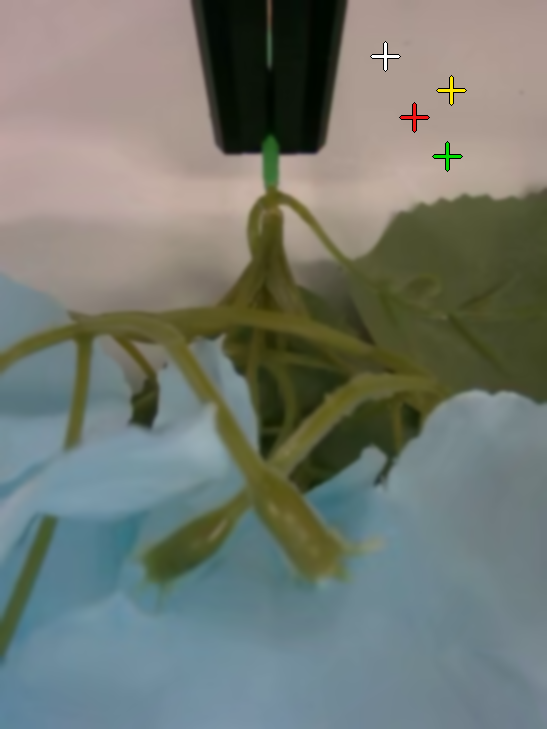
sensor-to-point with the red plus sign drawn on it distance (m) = 0.186
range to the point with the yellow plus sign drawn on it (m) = 0.191
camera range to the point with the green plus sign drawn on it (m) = 0.184
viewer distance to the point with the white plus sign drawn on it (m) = 0.192
